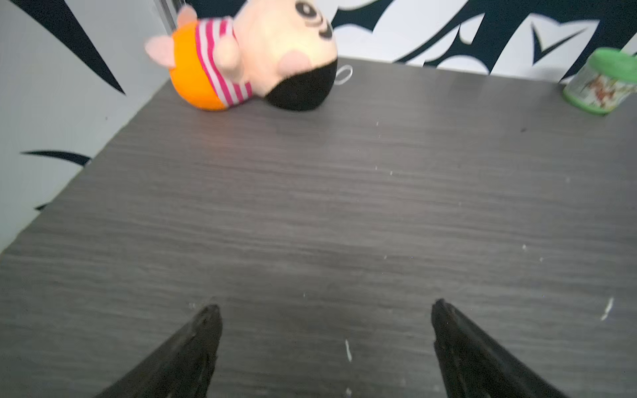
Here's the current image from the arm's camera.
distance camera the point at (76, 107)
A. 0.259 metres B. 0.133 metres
A. 0.259 metres
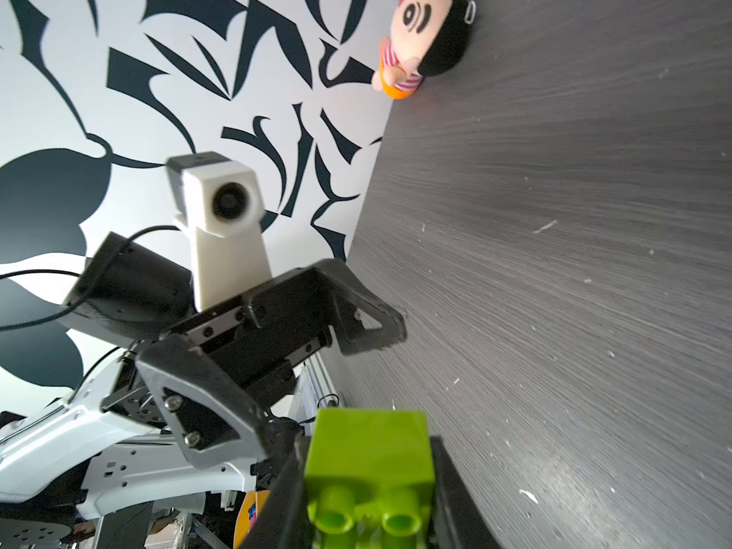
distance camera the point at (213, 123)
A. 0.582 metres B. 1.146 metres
A. 0.582 metres
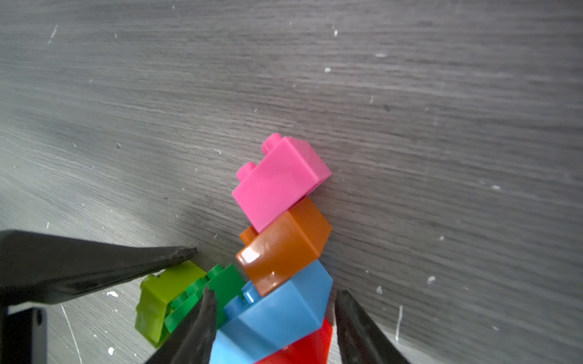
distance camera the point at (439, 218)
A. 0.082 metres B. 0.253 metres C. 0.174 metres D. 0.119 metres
A. 0.082 metres
